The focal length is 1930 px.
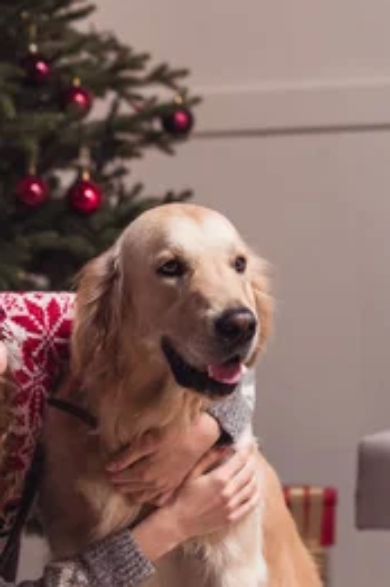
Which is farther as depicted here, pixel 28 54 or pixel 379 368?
pixel 379 368

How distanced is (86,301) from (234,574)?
0.39 m

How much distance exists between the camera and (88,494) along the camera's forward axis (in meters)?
2.40

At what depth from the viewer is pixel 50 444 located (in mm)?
2462

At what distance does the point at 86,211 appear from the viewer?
142 inches

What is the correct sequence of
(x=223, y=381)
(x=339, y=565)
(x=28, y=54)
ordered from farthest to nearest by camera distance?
(x=339, y=565)
(x=28, y=54)
(x=223, y=381)

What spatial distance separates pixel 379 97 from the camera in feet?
14.9

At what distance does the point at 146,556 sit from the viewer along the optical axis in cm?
234

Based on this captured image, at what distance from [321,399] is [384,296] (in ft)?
0.96

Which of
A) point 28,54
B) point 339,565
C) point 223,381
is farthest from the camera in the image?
point 339,565

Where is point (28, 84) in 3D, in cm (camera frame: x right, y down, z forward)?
(-32, -40, 365)

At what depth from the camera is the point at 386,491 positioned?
336cm

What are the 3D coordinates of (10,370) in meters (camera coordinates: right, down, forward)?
(-0.23, 0.10, 2.43)

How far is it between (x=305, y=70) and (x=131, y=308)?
2382 mm

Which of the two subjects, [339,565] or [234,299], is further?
[339,565]

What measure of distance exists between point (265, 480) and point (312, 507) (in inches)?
47.4

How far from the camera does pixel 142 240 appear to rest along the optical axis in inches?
93.2

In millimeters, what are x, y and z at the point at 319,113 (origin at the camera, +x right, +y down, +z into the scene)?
(297, -432, 4619)

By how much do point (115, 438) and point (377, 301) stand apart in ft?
7.29

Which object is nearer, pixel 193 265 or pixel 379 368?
pixel 193 265

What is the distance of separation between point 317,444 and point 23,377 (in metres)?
2.22

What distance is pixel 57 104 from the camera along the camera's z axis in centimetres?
371

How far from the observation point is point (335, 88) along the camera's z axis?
4597 mm
